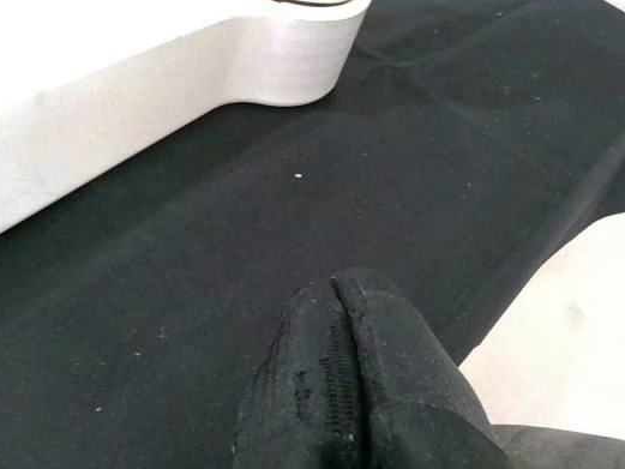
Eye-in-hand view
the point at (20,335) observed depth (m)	0.16
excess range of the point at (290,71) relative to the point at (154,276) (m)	0.04
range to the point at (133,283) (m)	0.18
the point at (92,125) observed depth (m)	0.17
